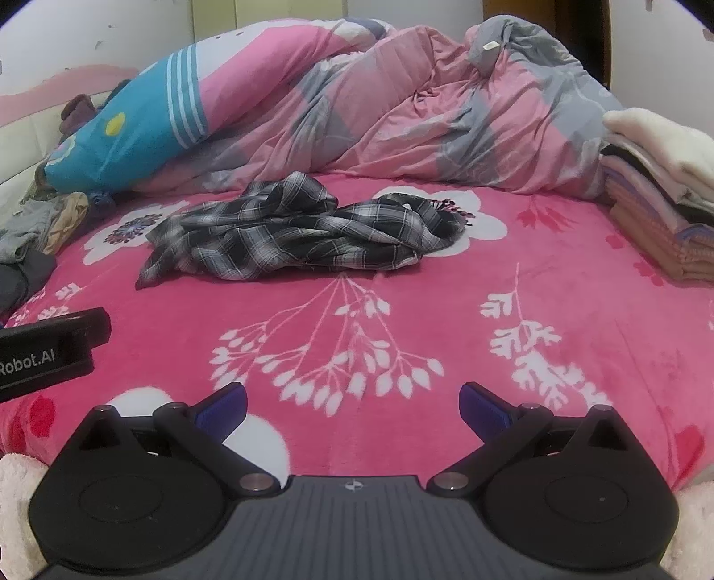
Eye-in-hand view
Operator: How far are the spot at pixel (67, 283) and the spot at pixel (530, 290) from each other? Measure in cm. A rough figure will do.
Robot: Approximately 68 cm.
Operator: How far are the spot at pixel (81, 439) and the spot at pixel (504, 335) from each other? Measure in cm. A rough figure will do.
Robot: Approximately 30 cm.
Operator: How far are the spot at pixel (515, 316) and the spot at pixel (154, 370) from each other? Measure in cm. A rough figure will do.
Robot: Approximately 34 cm.
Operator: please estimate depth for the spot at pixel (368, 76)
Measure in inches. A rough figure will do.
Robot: About 23 in from the camera.
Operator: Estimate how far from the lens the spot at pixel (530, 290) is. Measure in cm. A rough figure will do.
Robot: The depth is 33 cm.
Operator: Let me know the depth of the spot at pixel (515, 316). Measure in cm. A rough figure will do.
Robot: 30 cm.
